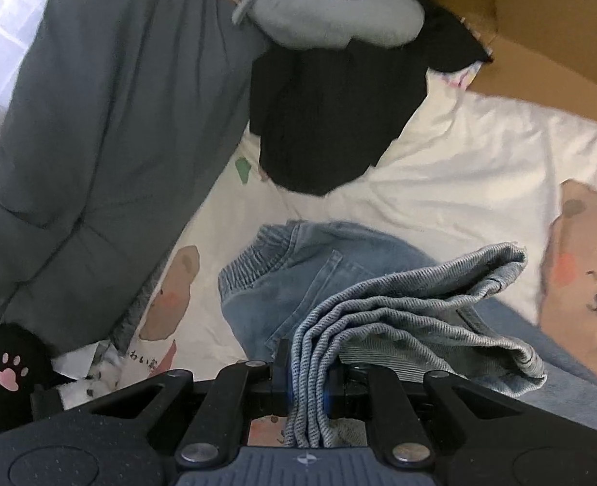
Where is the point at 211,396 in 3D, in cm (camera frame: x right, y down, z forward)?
(-2.1, 3.7, 8.1)

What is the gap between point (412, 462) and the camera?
0.183ft

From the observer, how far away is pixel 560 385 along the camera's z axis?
0.889ft

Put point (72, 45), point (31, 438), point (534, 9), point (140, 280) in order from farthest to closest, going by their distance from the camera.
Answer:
point (140, 280)
point (72, 45)
point (534, 9)
point (31, 438)

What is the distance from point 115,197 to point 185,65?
0.25m

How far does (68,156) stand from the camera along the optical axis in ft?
1.63

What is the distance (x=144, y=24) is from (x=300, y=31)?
9.60 inches

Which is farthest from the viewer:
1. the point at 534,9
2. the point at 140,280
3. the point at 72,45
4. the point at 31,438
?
the point at 140,280

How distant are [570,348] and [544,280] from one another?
0.08m

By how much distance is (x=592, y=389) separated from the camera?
0.25 metres

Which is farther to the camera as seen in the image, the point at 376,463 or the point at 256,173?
the point at 256,173

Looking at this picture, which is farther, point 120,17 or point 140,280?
point 140,280

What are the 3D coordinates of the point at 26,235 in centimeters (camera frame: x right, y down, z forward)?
(-48.3, -2.1, 51.2)

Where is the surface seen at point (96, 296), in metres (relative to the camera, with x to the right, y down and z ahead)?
(-0.391, 0.098, 0.620)

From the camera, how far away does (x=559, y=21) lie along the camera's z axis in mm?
344

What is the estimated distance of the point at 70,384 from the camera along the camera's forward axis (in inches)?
22.88

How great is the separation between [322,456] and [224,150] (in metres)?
0.62

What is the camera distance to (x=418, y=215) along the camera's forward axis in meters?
0.43

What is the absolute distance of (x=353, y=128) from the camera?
47.2cm

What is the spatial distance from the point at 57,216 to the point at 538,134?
2.435 feet

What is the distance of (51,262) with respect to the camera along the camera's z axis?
22.15 inches

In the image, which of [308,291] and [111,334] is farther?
[111,334]

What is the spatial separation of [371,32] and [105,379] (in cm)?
75.9
